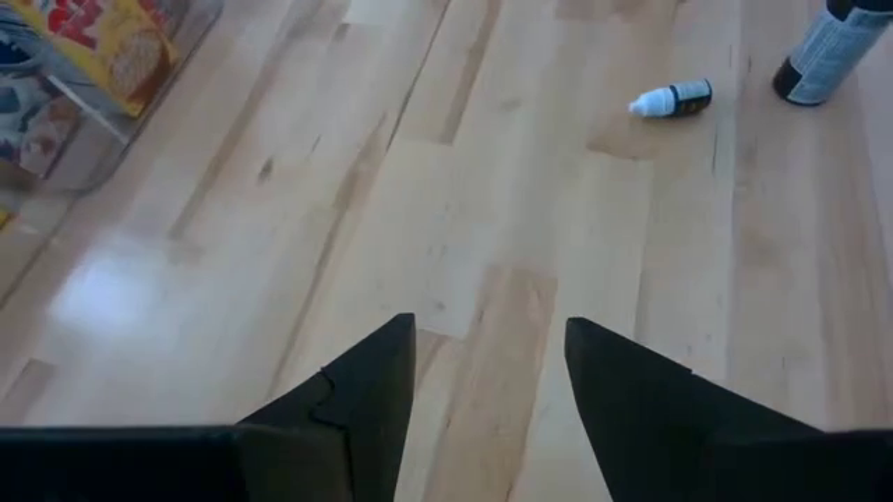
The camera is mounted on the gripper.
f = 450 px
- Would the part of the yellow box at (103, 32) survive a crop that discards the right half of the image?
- Yes
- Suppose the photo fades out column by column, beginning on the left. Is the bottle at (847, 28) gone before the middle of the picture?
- No
